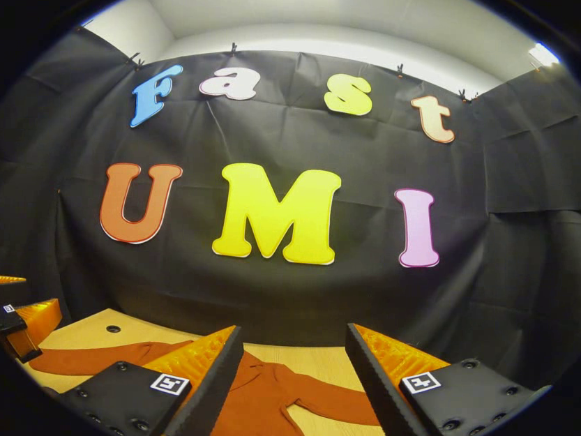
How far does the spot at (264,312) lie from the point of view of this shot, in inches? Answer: 24.7
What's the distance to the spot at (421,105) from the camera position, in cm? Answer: 81.1
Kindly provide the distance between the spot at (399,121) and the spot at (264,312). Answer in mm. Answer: 968
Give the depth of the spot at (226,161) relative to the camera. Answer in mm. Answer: 671
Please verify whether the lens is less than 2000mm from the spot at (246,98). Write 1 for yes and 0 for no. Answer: 1
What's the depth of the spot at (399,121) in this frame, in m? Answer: 0.784
